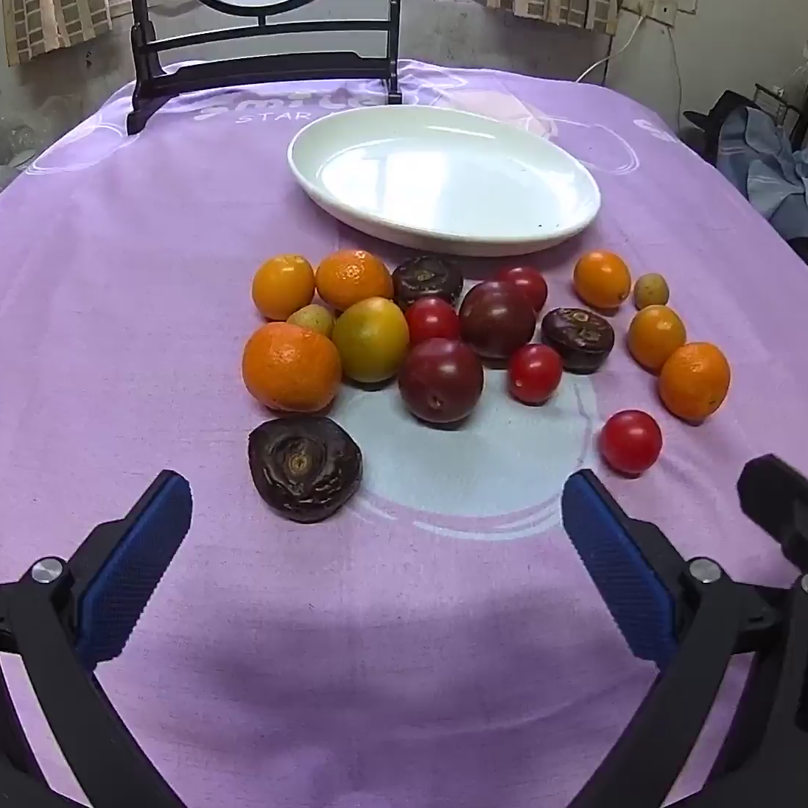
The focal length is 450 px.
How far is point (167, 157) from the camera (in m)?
0.401
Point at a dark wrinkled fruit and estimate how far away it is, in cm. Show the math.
Position in the image: (304, 468)
Edges: (250, 469), (362, 469)
Apparent span = 362 - 250 = 112 px
Actual span ≈ 4.5 cm
Distance from the camera = focal length · actual span / apparent span = 450 · 4.5 / 112 = 18.1 cm
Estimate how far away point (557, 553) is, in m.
0.167
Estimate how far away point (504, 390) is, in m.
0.225
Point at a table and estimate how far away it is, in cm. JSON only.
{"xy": [102, 277], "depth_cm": 27.8}
